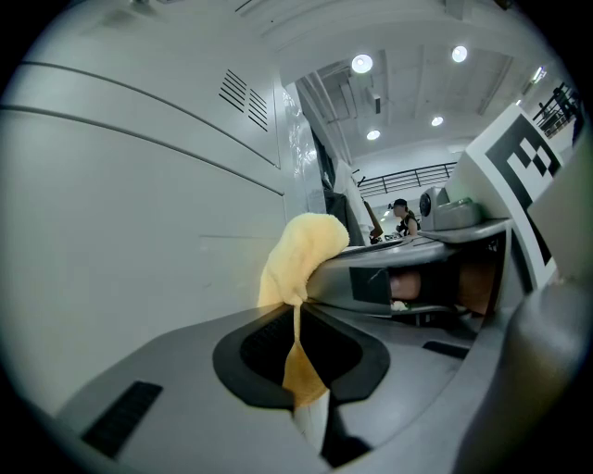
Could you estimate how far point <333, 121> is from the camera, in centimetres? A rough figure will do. 365
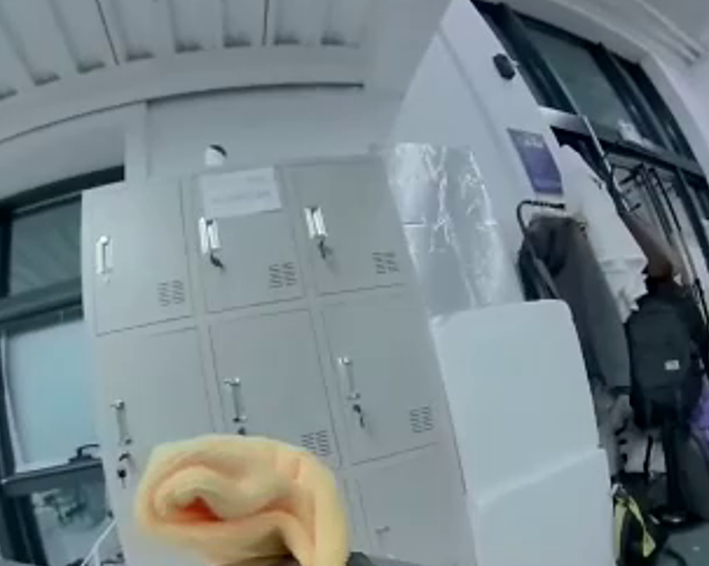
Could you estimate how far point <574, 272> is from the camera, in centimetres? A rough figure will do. 135
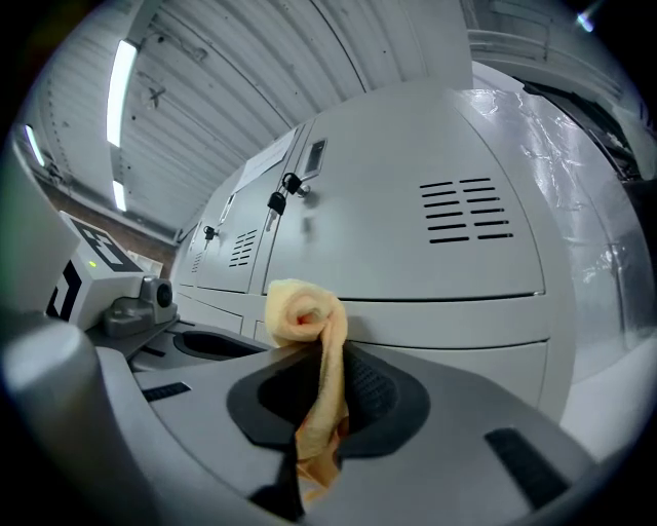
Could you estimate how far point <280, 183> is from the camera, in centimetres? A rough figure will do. 25
